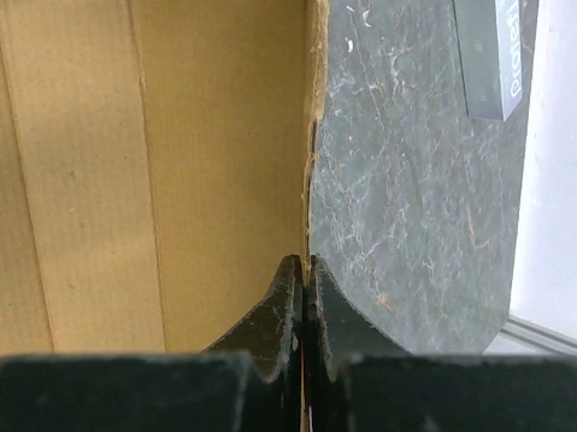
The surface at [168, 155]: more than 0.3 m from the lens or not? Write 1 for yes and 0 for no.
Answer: 0
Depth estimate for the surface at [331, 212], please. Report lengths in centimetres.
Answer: 34.8
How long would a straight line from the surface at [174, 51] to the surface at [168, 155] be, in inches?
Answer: 1.7
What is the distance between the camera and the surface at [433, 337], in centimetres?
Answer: 54.3
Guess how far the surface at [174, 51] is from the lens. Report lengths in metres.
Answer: 0.188
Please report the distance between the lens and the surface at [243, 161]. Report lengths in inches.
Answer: 7.0
